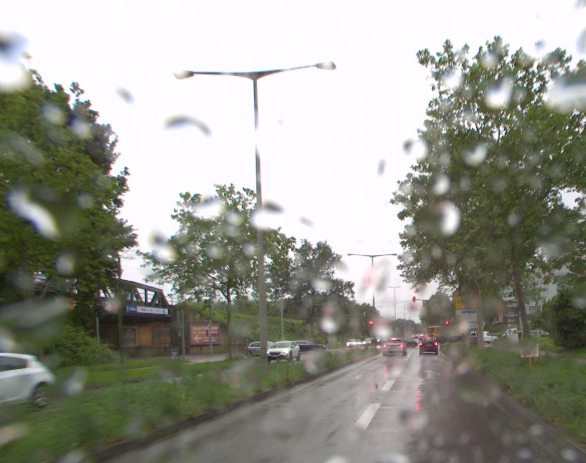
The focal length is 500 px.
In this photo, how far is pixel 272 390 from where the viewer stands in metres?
13.7

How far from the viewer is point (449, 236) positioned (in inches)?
1246

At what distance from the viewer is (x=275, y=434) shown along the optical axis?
784cm

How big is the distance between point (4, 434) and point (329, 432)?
4106mm

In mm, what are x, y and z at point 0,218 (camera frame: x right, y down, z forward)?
(-9249, -146, 19823)

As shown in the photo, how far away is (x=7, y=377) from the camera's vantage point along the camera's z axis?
13.2 metres

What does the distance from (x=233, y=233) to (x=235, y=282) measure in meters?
3.89

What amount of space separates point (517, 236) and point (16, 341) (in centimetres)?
2999

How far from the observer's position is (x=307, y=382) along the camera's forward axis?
55.9ft

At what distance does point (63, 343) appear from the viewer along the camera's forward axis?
131 feet

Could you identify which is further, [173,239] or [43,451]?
[173,239]

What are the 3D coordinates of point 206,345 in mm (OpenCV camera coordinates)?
(-11252, 15367, 71073)

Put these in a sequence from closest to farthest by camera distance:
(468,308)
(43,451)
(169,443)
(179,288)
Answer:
(43,451) < (169,443) < (179,288) < (468,308)

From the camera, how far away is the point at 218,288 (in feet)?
130

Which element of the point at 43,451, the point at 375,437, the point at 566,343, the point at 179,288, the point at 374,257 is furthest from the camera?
the point at 374,257

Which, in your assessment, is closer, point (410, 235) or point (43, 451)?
point (43, 451)

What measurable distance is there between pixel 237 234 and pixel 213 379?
24098 mm

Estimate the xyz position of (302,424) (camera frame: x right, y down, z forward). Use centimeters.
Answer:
(15, 335, 869)

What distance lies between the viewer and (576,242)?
47.4 ft

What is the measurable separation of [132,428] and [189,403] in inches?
85.6

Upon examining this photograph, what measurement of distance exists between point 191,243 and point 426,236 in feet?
53.4

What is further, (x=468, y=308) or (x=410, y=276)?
(x=410, y=276)

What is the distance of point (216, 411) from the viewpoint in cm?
1014
